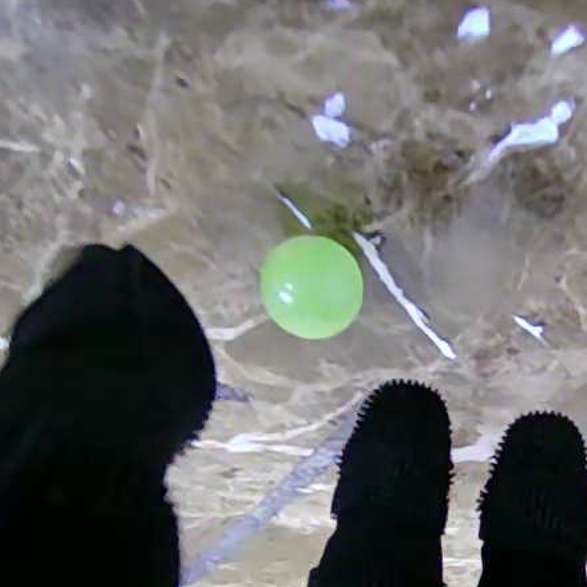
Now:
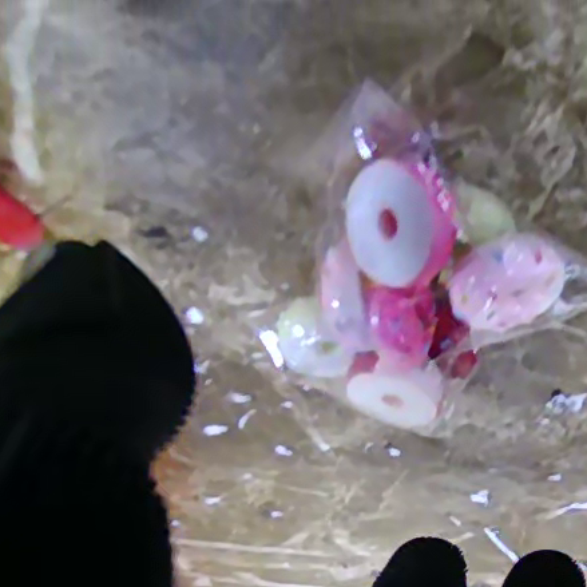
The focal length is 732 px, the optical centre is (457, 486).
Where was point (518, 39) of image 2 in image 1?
out of view
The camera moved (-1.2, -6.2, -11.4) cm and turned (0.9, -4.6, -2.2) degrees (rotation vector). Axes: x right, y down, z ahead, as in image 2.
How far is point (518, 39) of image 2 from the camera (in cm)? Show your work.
Same point in image 1: out of view, so can't triangulate
Depth by eye ≈ 10.6 cm
